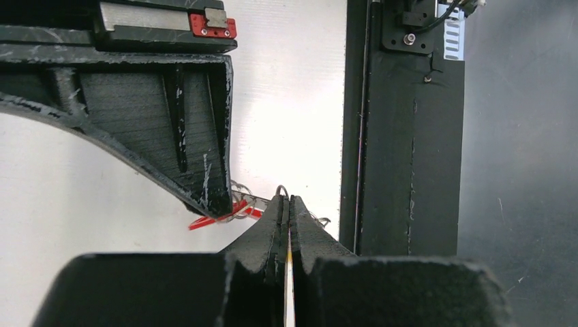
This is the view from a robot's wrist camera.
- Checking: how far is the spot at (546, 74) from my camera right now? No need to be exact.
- Approx. 16 in
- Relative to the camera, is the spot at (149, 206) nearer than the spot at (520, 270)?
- Yes
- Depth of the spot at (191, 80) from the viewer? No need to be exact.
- Approx. 5 in
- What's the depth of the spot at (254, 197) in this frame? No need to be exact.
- Approx. 13 in
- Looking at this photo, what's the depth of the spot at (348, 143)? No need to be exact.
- Approx. 14 in
